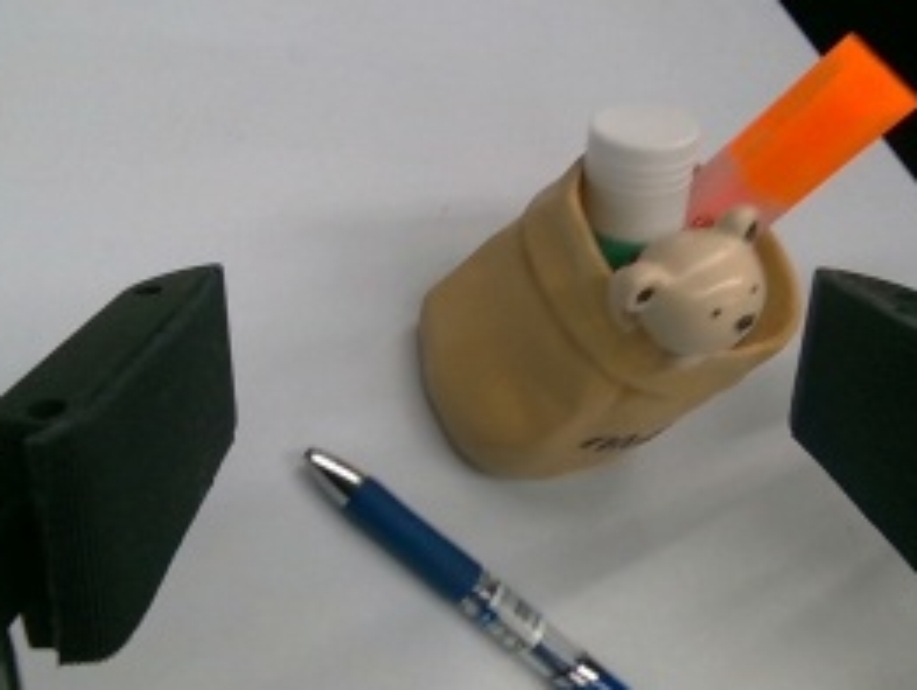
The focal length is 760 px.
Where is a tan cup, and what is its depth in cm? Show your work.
Location: (554, 387)
Edges: (525, 209), (669, 424)
Span in pixels = sqrt((669 - 525)^2 + (424 - 209)^2) = 259 px
Real span ≈ 6.9 cm
Distance = focal length * real span / span in pixels = 760 * 6.9 / 259 = 20.2 cm
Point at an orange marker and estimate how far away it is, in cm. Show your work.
Location: (848, 99)
Edges: (763, 115), (822, 180)
Span in pixels = sqrt((822 - 763)^2 + (180 - 115)^2) = 88 px
Real span ≈ 2.3 cm
Distance = focal length * real span / span in pixels = 760 * 2.3 / 88 = 19.9 cm
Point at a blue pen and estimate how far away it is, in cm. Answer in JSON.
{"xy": [369, 502], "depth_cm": 19.0}
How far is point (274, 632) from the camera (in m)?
0.173
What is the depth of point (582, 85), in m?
0.363
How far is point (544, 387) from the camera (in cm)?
19.2
